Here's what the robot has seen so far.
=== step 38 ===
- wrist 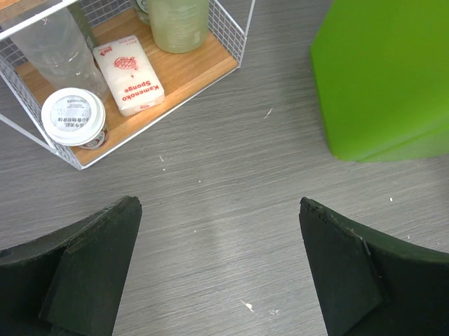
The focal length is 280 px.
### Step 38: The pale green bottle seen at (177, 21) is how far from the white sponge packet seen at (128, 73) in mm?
102 mm.

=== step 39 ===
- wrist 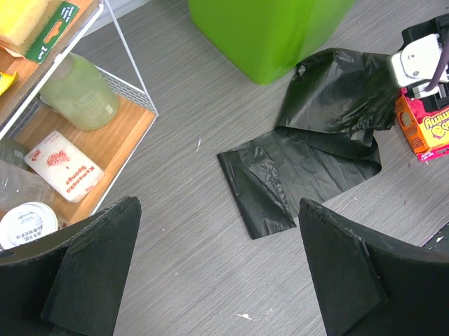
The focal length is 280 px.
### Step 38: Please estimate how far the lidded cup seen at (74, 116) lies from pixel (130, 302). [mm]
253 mm.

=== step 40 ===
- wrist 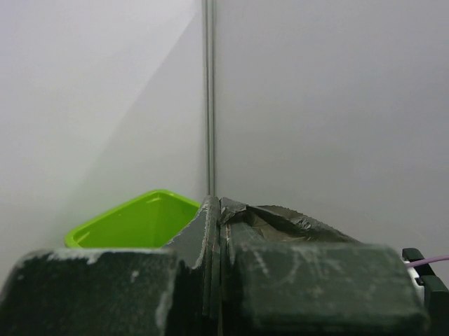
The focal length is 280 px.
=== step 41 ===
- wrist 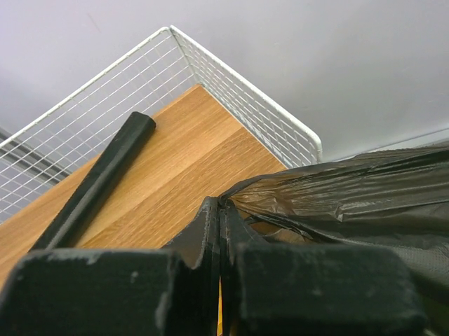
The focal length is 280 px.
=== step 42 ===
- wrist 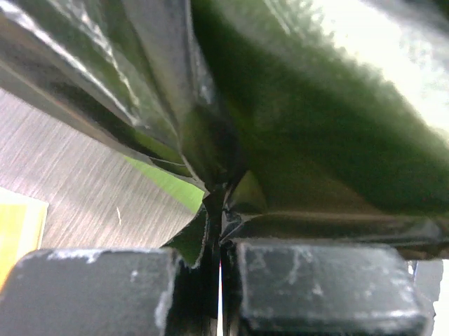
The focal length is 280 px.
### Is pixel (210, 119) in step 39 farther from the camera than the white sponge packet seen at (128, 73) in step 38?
Yes.

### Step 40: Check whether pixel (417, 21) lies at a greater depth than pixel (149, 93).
No.

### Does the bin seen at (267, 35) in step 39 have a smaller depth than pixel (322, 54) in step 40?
Yes.

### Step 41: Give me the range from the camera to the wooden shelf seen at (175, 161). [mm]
262 mm.

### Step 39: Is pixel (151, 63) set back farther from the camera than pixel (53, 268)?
Yes.

